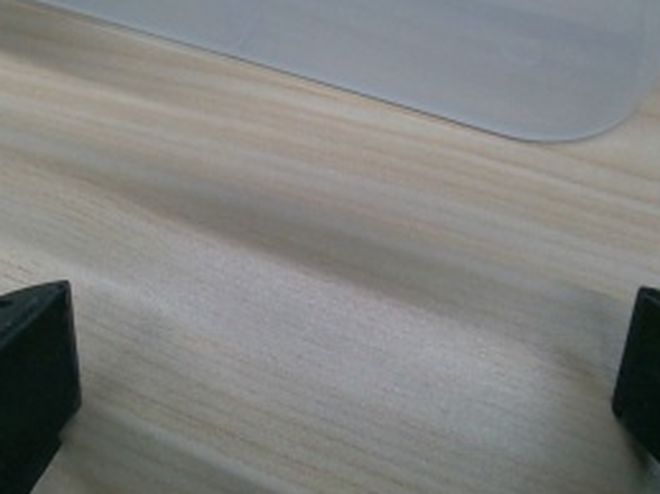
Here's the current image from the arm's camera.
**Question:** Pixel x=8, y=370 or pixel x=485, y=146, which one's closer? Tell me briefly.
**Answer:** Pixel x=8, y=370 is closer.

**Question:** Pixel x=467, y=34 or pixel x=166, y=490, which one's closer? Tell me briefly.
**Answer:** Pixel x=166, y=490 is closer.

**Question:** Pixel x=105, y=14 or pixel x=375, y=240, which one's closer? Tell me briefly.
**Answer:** Pixel x=375, y=240 is closer.

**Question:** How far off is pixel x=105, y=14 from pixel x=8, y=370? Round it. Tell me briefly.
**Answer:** ~0.11 m

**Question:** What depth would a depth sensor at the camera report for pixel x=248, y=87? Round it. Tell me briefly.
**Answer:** I'd estimate 0.13 m.

